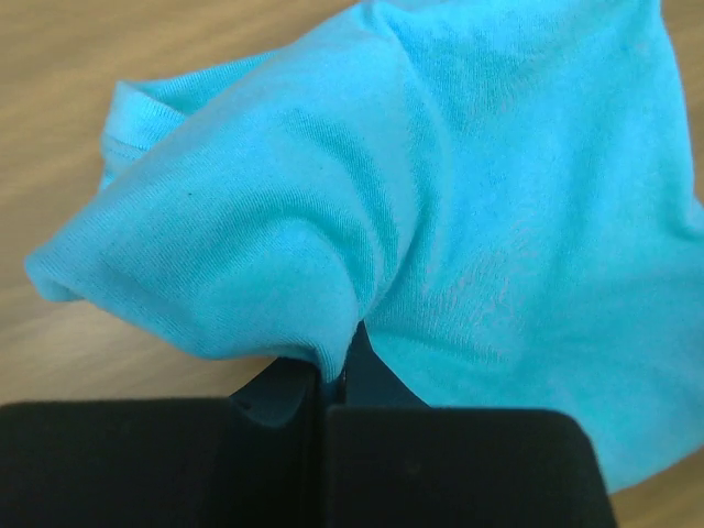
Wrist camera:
how about pixel (470,157), is it farther than 0.3 m from the camera Answer: nope
Roughly how much farther back than pixel (480,441) is pixel (652,149) (m)? A rough figure will do. Number only. Answer: 0.14
Find the distance between pixel (64,206) and the camera. (Unit: m) A rough figure will do. Number only. Answer: 0.15
